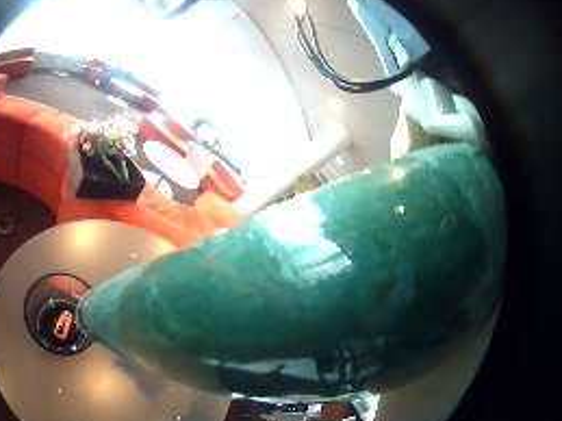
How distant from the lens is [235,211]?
3103 mm

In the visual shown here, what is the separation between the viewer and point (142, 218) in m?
0.676

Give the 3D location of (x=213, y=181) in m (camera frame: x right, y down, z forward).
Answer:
(-1.382, -0.667, 3.272)

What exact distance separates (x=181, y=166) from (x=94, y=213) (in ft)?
5.935

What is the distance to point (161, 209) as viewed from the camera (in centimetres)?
118.0

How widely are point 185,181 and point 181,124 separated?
2.730 metres

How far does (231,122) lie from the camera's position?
4.220m

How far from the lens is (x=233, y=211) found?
298.9 centimetres

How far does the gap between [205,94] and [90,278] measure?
4892mm

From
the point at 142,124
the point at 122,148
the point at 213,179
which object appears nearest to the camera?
the point at 122,148

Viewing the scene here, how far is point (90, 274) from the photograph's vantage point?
0.701ft

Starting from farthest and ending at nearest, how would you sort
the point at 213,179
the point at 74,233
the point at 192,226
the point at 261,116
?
the point at 261,116 → the point at 213,179 → the point at 192,226 → the point at 74,233

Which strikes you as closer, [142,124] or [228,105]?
[142,124]

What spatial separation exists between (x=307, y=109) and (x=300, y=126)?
55.8cm

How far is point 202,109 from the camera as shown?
12.608 ft

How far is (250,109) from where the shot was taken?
406.0 centimetres

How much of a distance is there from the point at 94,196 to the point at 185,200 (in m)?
1.896

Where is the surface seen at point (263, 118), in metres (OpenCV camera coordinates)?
(-0.314, -2.516, 4.261)

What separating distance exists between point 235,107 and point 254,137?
1.000 m

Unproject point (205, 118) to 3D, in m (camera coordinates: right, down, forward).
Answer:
(-1.902, -2.717, 4.014)

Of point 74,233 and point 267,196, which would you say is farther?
point 267,196

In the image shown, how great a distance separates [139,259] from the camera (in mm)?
415

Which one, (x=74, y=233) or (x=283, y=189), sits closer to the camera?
(x=74, y=233)
